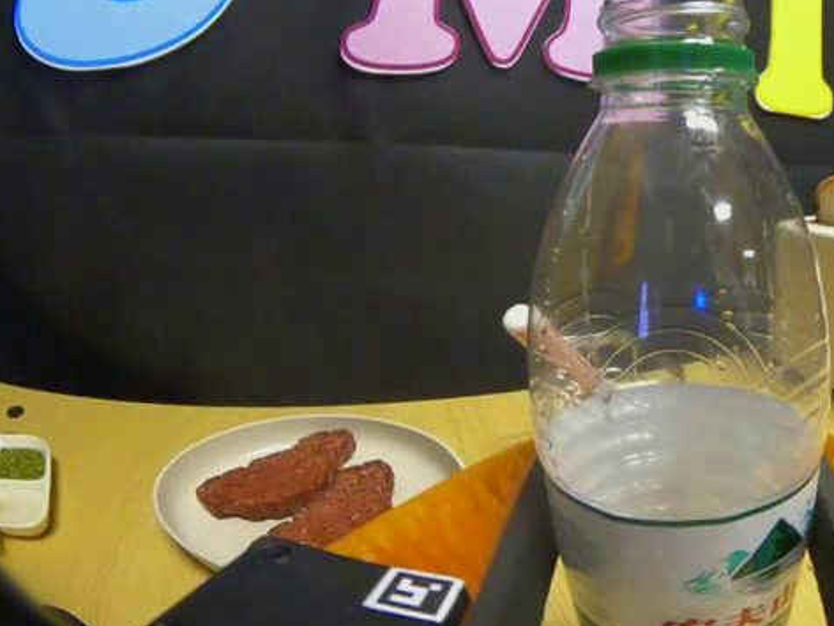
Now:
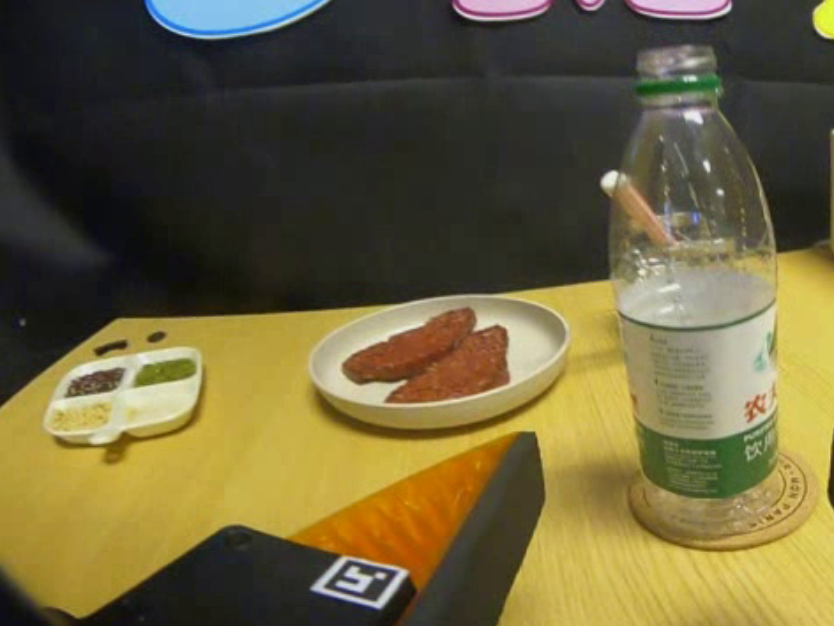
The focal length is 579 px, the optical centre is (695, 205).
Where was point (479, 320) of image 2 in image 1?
[358, 450]
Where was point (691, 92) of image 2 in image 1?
moved
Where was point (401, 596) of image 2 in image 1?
on the gripper
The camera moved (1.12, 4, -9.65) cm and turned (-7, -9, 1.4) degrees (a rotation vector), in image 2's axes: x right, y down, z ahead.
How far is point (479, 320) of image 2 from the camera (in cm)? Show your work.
Same point in image 1: (358, 450)
Lens distortion: too large to triangulate
Depth by eye ~ 46.3 cm
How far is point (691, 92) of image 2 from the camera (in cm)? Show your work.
Same point in image 1: it moved, so can't triangulate
Depth by eye ~ 19.4 cm
